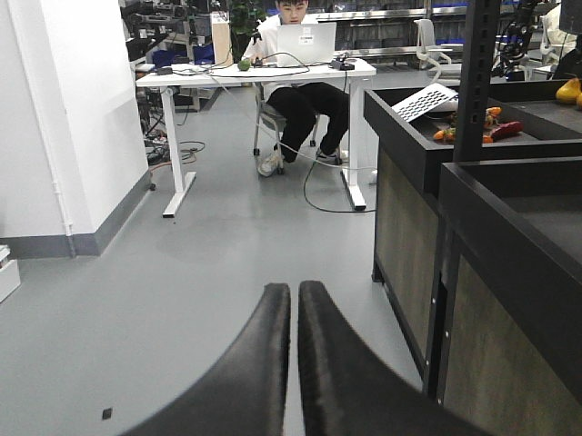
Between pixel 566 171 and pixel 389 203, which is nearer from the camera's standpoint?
pixel 566 171

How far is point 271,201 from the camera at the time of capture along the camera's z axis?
8.566ft

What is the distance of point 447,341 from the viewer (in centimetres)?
100.4

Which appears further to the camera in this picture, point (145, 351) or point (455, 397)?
point (145, 351)

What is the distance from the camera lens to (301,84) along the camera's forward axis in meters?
2.871

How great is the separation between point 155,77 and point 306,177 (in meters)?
1.106

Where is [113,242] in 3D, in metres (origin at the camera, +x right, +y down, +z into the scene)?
(-0.861, 0.192, 2.229)

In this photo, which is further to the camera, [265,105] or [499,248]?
[265,105]

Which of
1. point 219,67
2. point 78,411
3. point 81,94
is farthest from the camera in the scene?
point 219,67

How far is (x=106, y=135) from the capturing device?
7.432 feet

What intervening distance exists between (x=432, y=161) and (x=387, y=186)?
1.815 ft

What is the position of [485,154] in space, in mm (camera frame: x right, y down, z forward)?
(410, -103, 944)

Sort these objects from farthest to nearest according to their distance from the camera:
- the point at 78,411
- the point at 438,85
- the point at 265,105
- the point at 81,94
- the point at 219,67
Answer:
the point at 265,105
the point at 219,67
the point at 81,94
the point at 438,85
the point at 78,411

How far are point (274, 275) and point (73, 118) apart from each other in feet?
3.554

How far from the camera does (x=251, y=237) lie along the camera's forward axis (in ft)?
7.286

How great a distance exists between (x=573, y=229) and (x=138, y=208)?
227.4 cm

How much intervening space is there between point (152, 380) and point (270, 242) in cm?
91.2

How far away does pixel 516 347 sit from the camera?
70.1cm

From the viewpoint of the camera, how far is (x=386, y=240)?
157.5 cm

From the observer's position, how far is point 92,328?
163.2cm

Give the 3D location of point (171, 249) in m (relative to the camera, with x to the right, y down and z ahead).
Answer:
(-0.562, 0.219, 2.169)

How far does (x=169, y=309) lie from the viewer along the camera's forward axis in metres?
1.720

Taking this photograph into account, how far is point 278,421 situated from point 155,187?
3012 mm
